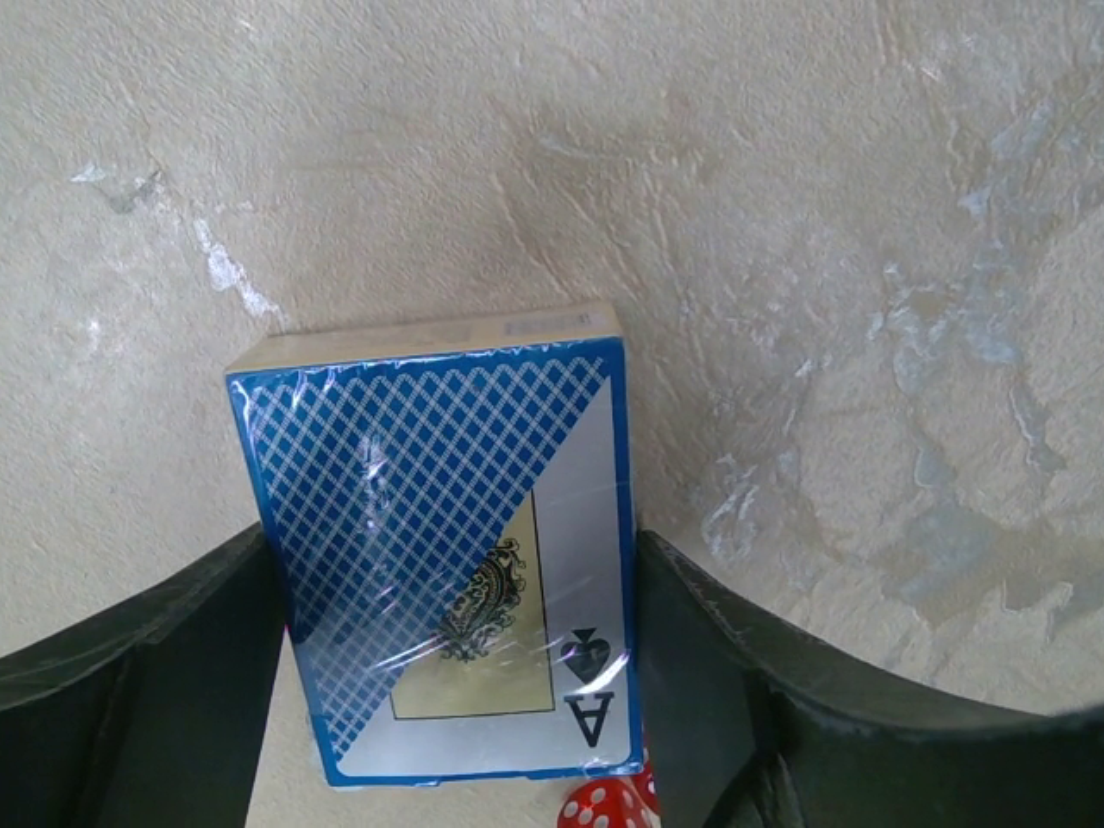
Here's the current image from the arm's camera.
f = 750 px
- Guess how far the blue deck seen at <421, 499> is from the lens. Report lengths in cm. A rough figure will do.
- Approximately 12 centimetres.
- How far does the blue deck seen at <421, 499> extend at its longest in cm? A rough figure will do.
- Approximately 9 centimetres.
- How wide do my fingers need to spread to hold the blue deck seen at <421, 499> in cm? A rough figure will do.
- Approximately 6 centimetres.
